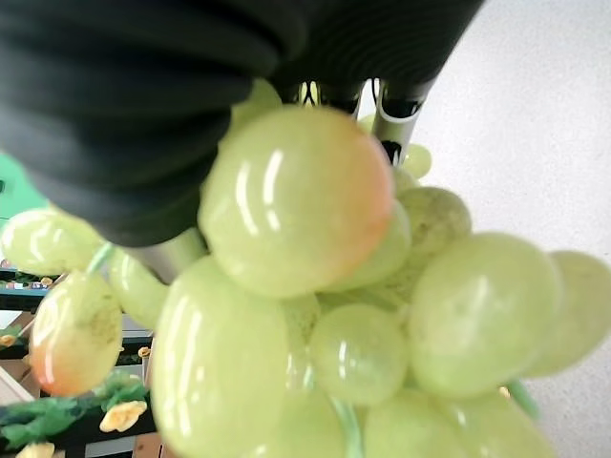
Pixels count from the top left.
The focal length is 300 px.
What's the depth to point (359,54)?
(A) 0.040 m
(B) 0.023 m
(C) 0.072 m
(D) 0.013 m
C
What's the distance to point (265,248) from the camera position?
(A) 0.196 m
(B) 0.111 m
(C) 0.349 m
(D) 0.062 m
D
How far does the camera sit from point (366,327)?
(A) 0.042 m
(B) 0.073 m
B
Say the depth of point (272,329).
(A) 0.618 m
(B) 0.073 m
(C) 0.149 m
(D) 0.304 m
B
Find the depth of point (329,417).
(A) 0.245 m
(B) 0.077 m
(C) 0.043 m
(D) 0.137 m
B
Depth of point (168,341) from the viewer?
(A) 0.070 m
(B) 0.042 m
A
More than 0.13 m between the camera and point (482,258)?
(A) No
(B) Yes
A
